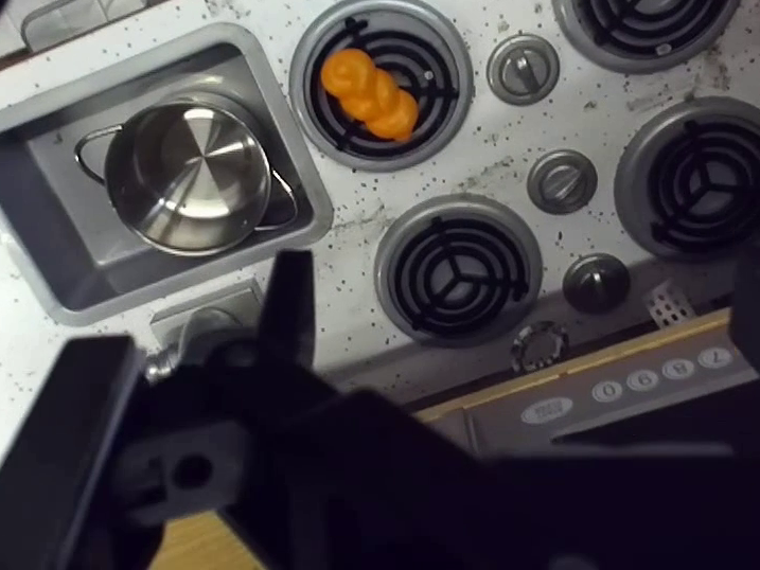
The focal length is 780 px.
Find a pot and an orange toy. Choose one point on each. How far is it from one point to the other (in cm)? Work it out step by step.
Pot: at (190, 179), depth ≈ 62.4 cm
Orange toy: at (378, 105), depth ≈ 53.2 cm
Difference across the image ≈ 16.1 cm
Depth difference = 62.4 - 53.2 = 9.2 cm
Straight-line distance = sqrt(difference across the image^2 + depth difference^2) = sqrt(16.1^2 + 9.2^2) = 18.5 cm
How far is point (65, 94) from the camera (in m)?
0.568
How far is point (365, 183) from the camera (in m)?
0.596
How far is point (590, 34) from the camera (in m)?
0.544
